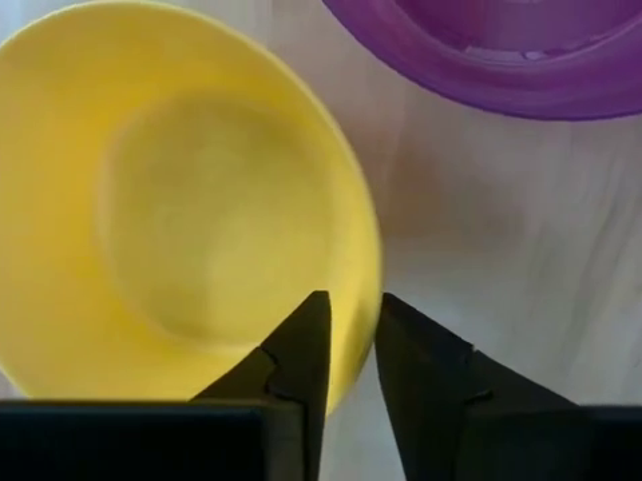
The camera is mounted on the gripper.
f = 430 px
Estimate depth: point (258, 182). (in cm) I'd say 14.0 centimetres.
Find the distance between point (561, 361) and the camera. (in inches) Somewhere near 5.4 inches.
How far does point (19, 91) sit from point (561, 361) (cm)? Somewhere around 17.4 centimetres.
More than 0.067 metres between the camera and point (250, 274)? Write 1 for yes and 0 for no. 1
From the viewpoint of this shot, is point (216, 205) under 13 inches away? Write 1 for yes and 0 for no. 1
